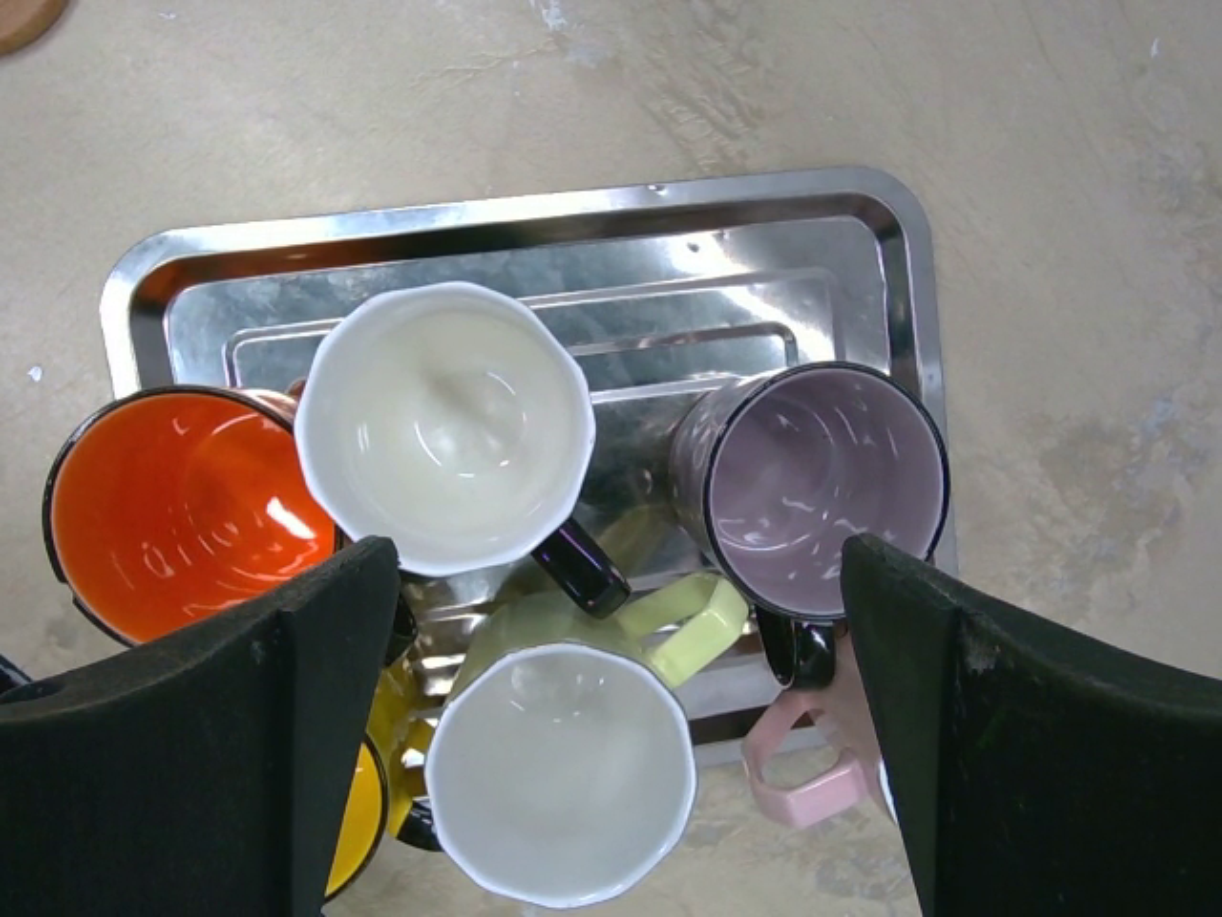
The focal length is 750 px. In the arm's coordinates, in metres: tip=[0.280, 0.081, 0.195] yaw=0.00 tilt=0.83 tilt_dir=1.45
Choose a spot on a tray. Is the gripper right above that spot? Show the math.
Tray: pixel (676, 287)
Going straight down, the gripper lands at: (569, 475)
Error right in the picture ≈ 0.048 m
Error up in the picture ≈ 0.083 m
Picture right, in the arm's axes = (cos(yaw), sin(yaw)) = (cos(0.00), sin(0.00)) = (1.000, 0.000)
Picture up, in the arm's axes = (-sin(yaw), cos(yaw)) = (0.000, 1.000)
Move = error right * picture right + error up * picture up = 0.048 * (1.000, 0.000) + 0.083 * (0.000, 1.000) = (0.048, 0.083) m
New position = tip + move = (0.280, 0.081) + (0.048, 0.083) = (0.328, 0.164) m
Length of the move = sqrt(0.048^2 + 0.083^2) = 0.096 m
Lined up (within 0.02 m)? 0.096 >= 0.02, so no
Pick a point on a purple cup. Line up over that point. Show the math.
Purple cup: pixel (795, 459)
Going straight down, the gripper lands at: (569, 475)
Error right in the picture ≈ 0.101 m
Error up in the picture ≈ 0.007 m
Picture right, in the arm's axes = (cos(yaw), sin(yaw)) = (cos(0.00), sin(0.00)) = (1.000, 0.000)
Picture up, in the arm's axes = (-sin(yaw), cos(yaw)) = (0.000, 1.000)
Move = error right * picture right + error up * picture up = 0.101 * (1.000, 0.000) + 0.007 * (0.000, 1.000) = (0.101, 0.007) m
New position = tip + move = (0.280, 0.081) + (0.101, 0.007) = (0.381, 0.088) m
Length of the move = sqrt(0.101^2 + 0.007^2) = 0.101 m
Lined up before moving (within 0.02 m)? 0.101 >= 0.02, so no
